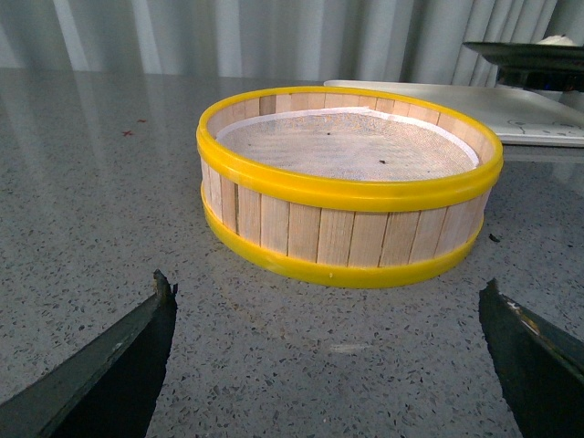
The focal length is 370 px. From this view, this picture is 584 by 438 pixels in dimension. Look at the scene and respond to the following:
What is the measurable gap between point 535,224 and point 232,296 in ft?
0.799

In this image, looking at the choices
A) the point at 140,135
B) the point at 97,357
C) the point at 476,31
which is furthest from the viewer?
the point at 476,31

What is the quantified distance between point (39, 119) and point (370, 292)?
0.458 m

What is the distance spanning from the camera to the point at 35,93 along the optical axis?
55.4 cm

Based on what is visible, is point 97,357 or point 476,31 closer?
point 97,357

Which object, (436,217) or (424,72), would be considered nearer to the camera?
(436,217)

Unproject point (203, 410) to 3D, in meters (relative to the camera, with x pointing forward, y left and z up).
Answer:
(0.148, 0.036, -0.076)

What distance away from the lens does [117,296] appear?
0.199m

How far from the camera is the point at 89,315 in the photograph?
0.610 feet

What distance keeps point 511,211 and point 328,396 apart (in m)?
0.240

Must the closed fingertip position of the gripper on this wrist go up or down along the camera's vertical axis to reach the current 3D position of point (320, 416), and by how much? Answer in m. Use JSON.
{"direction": "down", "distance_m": 0.057}

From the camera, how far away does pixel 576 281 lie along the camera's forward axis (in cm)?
22.9

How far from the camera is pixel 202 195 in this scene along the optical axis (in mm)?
261

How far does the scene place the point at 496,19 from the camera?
650 mm

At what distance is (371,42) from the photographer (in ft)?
2.265

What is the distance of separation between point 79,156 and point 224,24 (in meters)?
0.440

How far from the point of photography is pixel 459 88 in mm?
705

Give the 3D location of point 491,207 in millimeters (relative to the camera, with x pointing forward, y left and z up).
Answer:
(308, -170, 14)

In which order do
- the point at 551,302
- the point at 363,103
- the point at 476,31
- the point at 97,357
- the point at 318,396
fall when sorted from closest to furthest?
the point at 97,357 → the point at 318,396 → the point at 551,302 → the point at 363,103 → the point at 476,31

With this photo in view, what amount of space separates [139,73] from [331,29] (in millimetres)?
381

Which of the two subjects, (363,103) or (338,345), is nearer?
(338,345)

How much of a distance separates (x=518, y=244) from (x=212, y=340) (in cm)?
22.4

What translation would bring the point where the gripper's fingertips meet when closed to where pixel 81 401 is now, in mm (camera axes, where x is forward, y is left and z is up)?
(-40, 45, -9)

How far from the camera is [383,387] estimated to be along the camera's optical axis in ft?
0.524

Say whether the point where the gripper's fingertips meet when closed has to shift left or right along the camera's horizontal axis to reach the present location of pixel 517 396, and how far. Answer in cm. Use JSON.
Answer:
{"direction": "right", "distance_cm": 4.4}

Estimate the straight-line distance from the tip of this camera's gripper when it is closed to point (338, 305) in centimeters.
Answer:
10.5

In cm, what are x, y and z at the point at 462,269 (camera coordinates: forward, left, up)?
(23.3, -11.0, -2.9)
